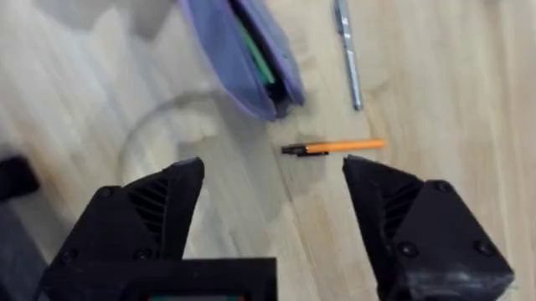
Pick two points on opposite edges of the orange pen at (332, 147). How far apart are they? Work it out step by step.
Real size ~ 14.3 cm
Opposite edges: (281, 151), (384, 145)
Apparent size = sqrt((384 - 281)**2 + (151 - 145)**2) = 103 px
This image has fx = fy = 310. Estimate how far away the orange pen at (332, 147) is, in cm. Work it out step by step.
Depth = focal length * real size / apparent size = 310 * 14.3 / 103 = 43.0 cm
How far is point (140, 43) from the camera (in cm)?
34.9
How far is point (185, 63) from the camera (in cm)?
36.2
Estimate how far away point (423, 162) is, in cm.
44.3
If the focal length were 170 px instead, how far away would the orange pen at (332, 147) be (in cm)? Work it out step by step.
Depth = focal length * real size / apparent size = 170 * 14.3 / 103 = 23.6 cm
